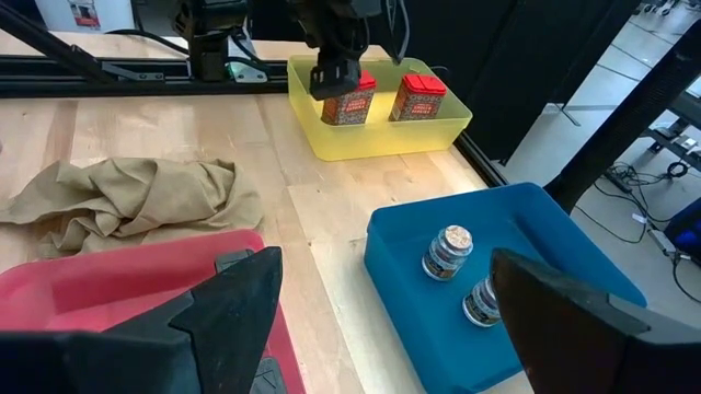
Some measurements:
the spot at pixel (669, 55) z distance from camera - 126.6 centimeters
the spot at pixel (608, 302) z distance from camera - 6.8 centimeters
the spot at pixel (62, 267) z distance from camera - 26.7 centimeters
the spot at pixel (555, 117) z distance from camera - 257.0 centimeters
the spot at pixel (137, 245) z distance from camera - 31.0 centimeters
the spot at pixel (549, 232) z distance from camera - 45.1 centimeters
